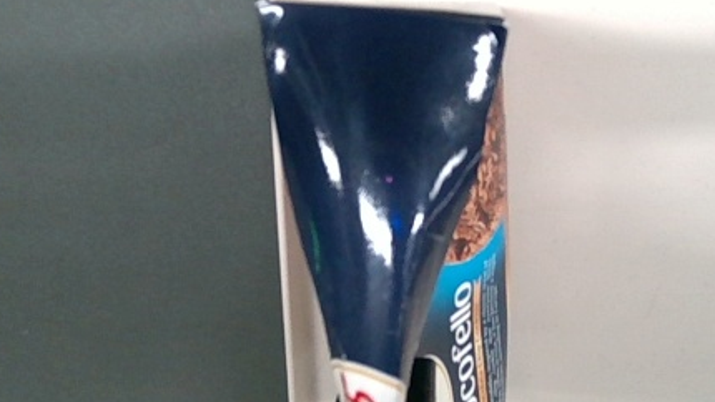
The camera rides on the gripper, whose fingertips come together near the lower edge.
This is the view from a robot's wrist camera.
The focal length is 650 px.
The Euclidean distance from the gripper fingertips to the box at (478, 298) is 3.2 centimeters.
